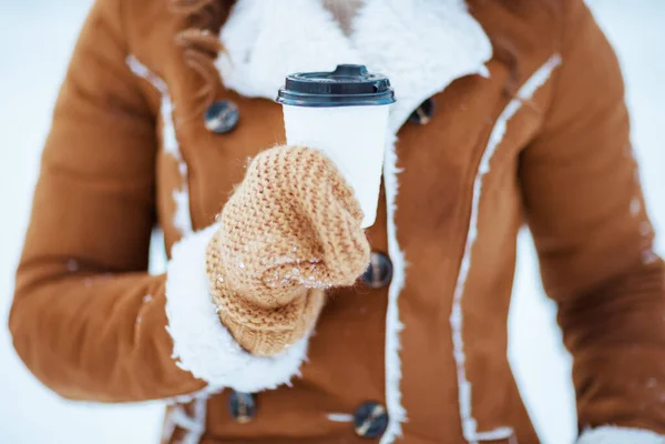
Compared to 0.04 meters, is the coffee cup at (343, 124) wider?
Yes

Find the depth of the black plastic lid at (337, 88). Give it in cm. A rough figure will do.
~69 centimeters

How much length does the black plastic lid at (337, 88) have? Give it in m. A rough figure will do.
~0.09 meters

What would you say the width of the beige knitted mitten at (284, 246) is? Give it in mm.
~119 millimeters

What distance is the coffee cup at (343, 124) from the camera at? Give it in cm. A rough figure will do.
~71 centimeters

